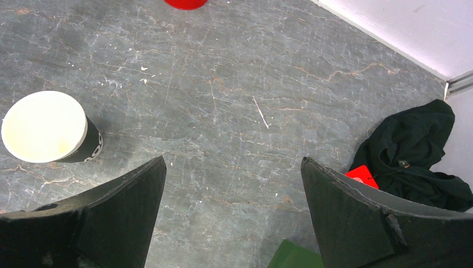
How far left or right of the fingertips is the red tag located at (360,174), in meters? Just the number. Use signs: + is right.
+0.23
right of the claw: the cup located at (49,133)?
no
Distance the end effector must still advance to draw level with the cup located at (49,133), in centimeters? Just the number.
10
